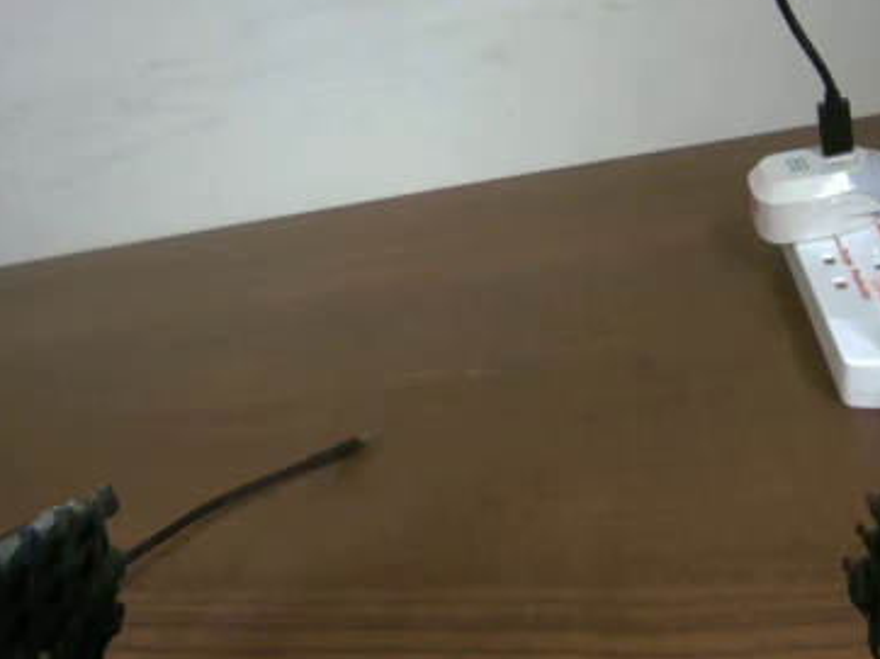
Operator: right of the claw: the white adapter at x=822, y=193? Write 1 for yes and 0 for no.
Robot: 1
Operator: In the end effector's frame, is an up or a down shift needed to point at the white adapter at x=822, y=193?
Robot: down
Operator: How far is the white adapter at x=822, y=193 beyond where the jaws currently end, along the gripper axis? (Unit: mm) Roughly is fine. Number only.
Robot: 301
